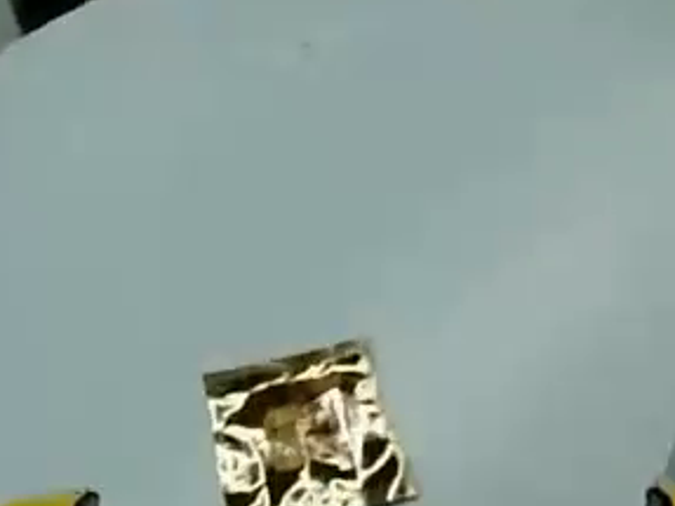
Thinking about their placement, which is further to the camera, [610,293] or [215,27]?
[215,27]

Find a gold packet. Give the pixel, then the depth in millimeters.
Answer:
(304, 438), 162 millimeters

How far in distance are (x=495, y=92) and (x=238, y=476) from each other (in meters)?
0.269

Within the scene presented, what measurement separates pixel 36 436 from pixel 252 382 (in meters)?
0.101

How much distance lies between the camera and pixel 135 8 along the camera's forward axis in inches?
23.16

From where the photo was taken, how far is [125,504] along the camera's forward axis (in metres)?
0.150

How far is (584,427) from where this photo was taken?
0.489 ft

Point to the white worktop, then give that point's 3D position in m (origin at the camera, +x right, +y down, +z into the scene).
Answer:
[452,151], at (0.062, -0.055, 0.261)

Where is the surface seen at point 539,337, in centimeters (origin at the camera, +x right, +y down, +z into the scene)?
(7.7, 3.2, 17.6)

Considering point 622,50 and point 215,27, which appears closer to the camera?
point 622,50

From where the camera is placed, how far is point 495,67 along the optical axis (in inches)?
12.87

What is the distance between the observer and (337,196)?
246 millimetres

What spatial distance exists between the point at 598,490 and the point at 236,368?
5.46 inches

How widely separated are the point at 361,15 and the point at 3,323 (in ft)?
1.246

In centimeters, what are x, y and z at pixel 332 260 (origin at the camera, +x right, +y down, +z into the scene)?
(-0.2, 0.3, 21.7)

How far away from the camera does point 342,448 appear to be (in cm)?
15.8

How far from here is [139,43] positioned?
46.5 centimetres

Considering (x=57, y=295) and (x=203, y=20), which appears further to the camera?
(x=203, y=20)

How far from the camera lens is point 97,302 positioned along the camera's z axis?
22.0 cm
